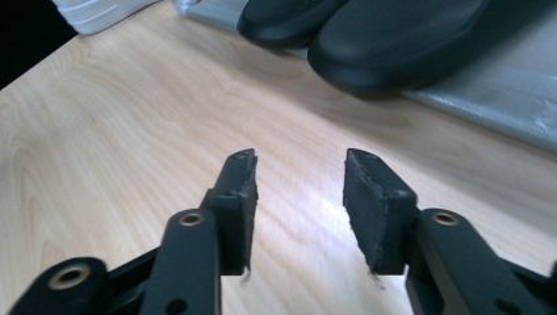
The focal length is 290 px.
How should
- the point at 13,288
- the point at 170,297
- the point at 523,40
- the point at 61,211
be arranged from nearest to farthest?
the point at 170,297
the point at 523,40
the point at 13,288
the point at 61,211

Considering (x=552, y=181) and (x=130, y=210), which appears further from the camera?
(x=130, y=210)

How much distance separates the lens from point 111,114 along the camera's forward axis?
0.277 metres

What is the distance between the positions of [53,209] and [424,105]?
28.7 centimetres

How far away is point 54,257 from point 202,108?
6.00 inches

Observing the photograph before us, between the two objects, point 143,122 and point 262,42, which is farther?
point 143,122

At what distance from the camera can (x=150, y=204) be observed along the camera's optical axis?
20.0cm

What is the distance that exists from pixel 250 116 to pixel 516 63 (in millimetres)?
170

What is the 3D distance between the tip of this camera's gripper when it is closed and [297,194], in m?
0.060

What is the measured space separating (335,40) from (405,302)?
14.7 cm

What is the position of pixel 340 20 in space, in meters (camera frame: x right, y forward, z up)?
(0.042, 0.187, 0.090)

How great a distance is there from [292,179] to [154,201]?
0.329ft

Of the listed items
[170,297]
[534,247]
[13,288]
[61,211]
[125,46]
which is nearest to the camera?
[170,297]

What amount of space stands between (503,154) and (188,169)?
192 mm

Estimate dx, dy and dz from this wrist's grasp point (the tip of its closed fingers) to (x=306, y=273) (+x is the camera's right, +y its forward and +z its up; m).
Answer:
(0.006, 0.032, -0.052)

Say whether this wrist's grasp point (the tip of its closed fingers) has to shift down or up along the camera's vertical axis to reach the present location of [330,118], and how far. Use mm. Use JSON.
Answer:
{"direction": "up", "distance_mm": 32}

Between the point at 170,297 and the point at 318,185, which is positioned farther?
the point at 318,185

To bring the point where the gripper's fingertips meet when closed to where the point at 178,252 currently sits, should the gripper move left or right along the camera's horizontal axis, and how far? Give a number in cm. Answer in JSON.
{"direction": "left", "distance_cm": 3.0}

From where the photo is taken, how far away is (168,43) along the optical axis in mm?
319

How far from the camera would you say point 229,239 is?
0.075 metres

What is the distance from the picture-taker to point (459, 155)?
153mm

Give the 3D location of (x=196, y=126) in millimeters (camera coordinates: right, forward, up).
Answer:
(-65, 230, 25)

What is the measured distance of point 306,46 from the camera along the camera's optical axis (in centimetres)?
22.5

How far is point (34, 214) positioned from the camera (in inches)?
9.11

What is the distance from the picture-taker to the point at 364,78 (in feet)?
0.529

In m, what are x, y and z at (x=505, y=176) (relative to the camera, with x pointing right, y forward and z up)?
(0.113, 0.140, -0.010)

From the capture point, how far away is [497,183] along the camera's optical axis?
5.51 inches
